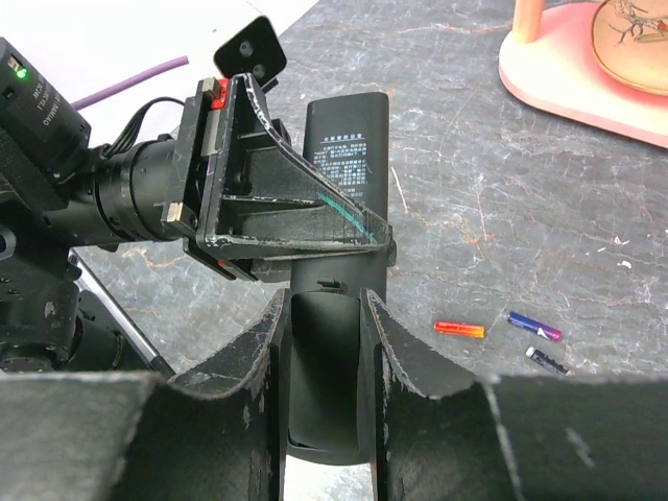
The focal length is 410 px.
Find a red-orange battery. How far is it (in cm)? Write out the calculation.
Location: (444, 328)
Edge pixels: (434, 326), (484, 332)
Span in pixels = √((484 - 434)² + (332 - 326)²) = 50 px
Real span ≈ 4.3 cm
Distance from the camera = focal length · real span / span in pixels = 410 · 4.3 / 50 = 35.3 cm
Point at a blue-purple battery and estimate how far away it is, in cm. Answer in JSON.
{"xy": [553, 334], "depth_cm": 34.3}
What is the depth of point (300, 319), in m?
0.146
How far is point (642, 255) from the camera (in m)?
0.367
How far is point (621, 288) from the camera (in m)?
0.357
